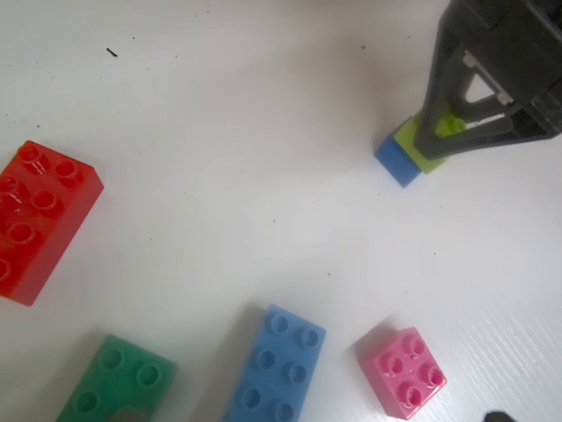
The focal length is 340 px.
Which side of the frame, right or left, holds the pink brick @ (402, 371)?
right
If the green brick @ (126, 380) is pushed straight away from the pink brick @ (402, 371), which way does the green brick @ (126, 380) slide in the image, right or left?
left
